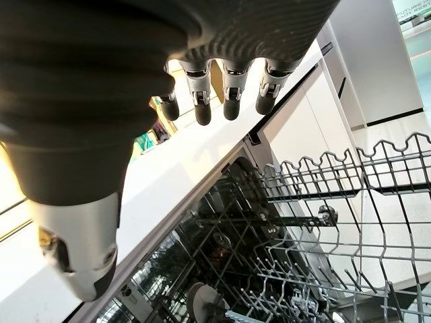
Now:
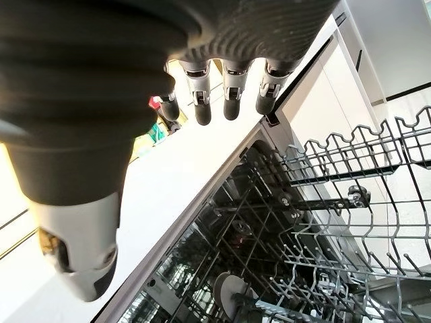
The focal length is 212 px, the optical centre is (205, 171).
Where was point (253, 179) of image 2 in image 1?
[235, 193]
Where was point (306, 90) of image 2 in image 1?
[287, 114]
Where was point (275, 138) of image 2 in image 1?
[256, 156]
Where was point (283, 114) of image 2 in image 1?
[264, 135]
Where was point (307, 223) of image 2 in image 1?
[282, 238]
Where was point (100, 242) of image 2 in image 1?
on the gripper
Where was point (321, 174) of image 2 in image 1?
[294, 193]
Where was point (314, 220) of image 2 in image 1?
[289, 236]
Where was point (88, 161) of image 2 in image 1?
on the gripper
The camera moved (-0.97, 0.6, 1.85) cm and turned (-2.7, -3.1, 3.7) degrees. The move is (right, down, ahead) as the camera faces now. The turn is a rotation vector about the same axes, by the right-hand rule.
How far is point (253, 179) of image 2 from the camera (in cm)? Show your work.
Same point in image 1: (235, 193)
Lens distortion: small
Without the rotation = (235, 193) rotated by (2.7, 3.1, -3.7) degrees = (248, 181)
Shift in x = 248 − 253 = -5 px, too small to triangulate
Estimated depth ≈ 44.7 cm
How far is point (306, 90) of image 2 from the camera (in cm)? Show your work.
Same point in image 1: (287, 114)
Lens distortion: small
Without the rotation = (287, 114) rotated by (2.7, 3.1, -3.7) degrees = (297, 96)
Shift in x = 297 − 306 = -9 px, too small to triangulate
Estimated depth ≈ 49.8 cm
